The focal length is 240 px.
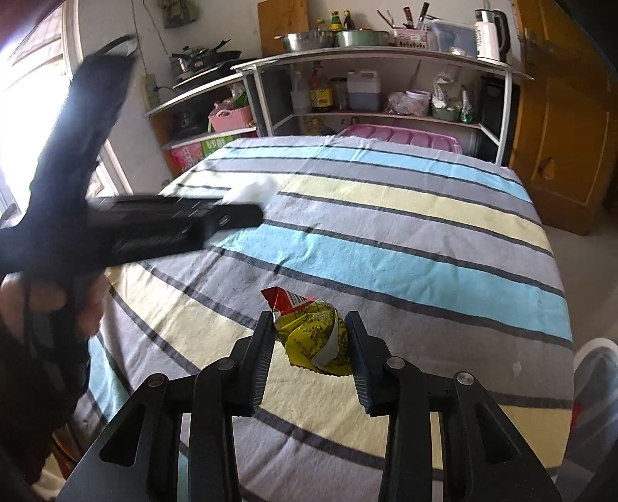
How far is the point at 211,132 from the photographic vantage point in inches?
39.33

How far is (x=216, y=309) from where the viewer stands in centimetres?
17.2

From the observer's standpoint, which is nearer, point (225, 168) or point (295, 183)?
point (295, 183)

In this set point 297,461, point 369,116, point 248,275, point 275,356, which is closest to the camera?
point 297,461

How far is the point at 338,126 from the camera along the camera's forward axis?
1112mm

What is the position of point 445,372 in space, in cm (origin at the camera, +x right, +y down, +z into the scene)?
(8.2, 6.7, 11.2)

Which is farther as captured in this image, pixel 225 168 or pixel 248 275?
pixel 225 168

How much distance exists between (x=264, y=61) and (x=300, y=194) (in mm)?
824

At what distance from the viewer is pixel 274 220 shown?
23.8 cm

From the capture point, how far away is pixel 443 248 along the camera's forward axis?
6.98 inches

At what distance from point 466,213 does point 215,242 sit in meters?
0.259

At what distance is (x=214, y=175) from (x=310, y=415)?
36.7 cm

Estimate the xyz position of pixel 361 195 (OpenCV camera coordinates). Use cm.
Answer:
(5.8, -6.9, 24.6)

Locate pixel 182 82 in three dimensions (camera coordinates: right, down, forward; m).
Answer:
(-0.605, -0.862, 0.790)

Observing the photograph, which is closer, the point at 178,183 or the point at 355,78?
the point at 178,183

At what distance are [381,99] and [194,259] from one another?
114.2 cm

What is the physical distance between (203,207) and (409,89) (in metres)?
1.289

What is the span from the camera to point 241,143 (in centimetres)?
44.8

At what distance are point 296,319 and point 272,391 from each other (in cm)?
5.7

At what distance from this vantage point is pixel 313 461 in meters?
0.092

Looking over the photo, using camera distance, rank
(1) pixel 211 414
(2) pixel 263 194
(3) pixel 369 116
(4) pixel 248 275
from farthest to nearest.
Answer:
(3) pixel 369 116 → (4) pixel 248 275 → (2) pixel 263 194 → (1) pixel 211 414

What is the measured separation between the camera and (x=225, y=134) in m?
0.959

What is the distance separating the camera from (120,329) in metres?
0.166
